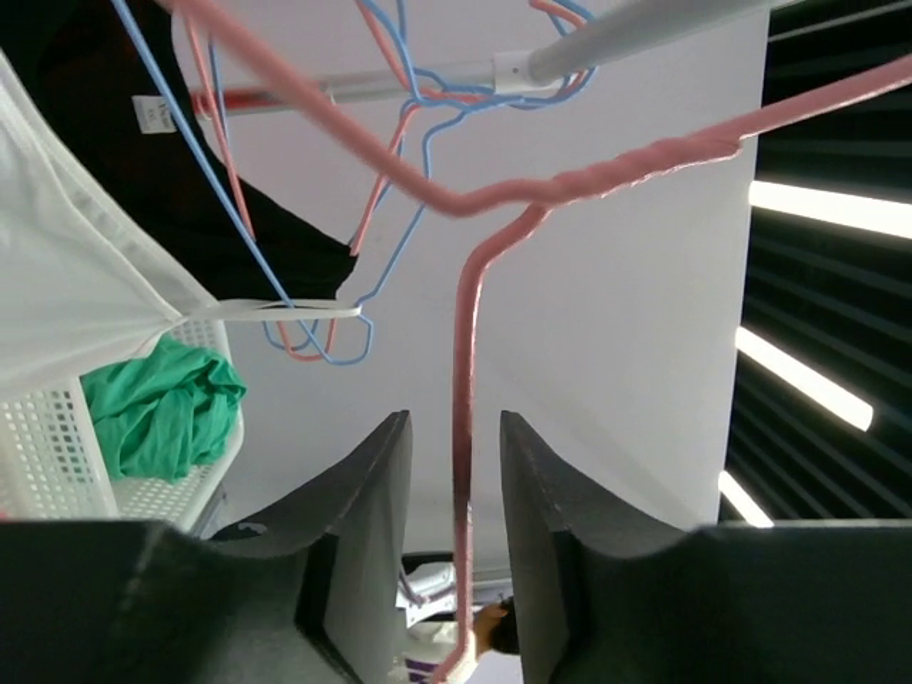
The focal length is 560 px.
Prompt: Tell me if the black cloth located at <71, 53> is further right than the fingers.
Response: No.

Prompt: tcp to the black cloth located at <71, 53> along the approach axis, how far
Answer in a sentence.
Response: The remaining forward travel before the fingers are even with the black cloth located at <71, 53> is 8.6 inches.

